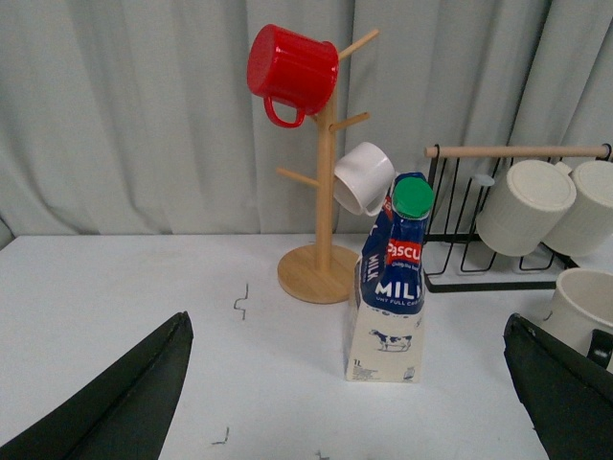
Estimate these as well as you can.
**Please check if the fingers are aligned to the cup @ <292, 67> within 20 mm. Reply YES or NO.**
NO

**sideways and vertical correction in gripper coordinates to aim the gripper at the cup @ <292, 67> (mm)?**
Left by 21 mm / up by 28 mm

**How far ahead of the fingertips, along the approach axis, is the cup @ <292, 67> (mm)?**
About 308 mm

